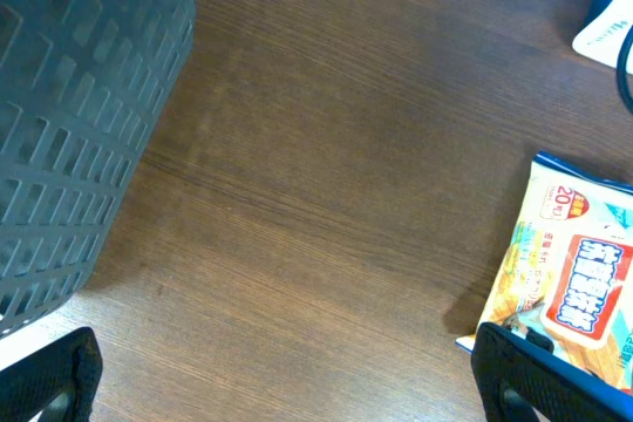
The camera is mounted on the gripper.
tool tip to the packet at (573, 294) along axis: 21.6 cm
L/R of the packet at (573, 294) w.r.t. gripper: right
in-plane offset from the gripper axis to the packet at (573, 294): 27.1 cm to the right, then 15.6 cm down
